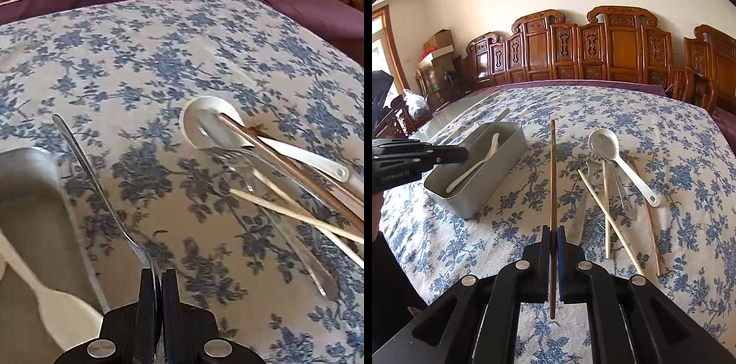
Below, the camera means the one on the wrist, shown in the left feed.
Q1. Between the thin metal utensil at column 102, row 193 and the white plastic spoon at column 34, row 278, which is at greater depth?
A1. The thin metal utensil

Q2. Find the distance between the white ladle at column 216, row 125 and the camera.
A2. About 330 mm

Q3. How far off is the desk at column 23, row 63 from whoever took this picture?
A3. About 438 mm

